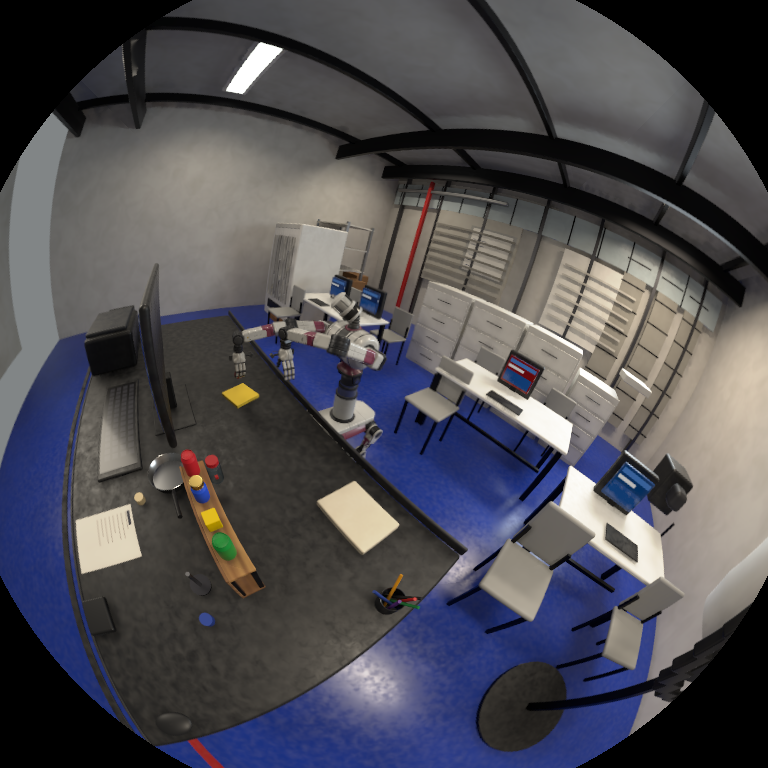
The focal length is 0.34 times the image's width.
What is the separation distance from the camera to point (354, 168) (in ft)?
16.147

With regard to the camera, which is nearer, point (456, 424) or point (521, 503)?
point (521, 503)

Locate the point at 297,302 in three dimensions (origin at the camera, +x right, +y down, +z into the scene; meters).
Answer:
(-1.431, -1.349, 3.975)

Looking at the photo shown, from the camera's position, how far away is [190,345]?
1800mm

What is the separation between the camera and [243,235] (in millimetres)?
4251

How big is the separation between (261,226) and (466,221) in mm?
4612

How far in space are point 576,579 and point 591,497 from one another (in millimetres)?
966

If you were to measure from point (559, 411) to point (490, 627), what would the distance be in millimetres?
2641

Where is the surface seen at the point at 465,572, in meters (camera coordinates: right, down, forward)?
(0.615, 1.421, 1.523)

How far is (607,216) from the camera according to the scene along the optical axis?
2575 mm

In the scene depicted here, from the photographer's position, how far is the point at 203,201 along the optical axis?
10.542ft

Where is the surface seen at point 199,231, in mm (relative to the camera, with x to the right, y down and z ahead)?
(-3604, -2979, 3521)

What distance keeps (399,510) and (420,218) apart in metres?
6.541

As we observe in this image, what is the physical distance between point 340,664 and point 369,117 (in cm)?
638.2

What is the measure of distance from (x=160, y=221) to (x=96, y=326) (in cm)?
369.7

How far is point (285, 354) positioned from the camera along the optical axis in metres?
1.294

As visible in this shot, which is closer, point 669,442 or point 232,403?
point 232,403

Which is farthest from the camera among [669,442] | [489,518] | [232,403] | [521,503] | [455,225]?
[455,225]

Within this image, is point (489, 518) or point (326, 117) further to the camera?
point (326, 117)

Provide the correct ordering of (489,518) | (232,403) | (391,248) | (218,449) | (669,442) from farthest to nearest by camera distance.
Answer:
(391,248) → (669,442) → (489,518) → (232,403) → (218,449)

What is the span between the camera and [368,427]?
2.020 metres

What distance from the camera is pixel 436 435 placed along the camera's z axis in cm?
294.2

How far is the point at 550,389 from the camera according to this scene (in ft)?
9.956
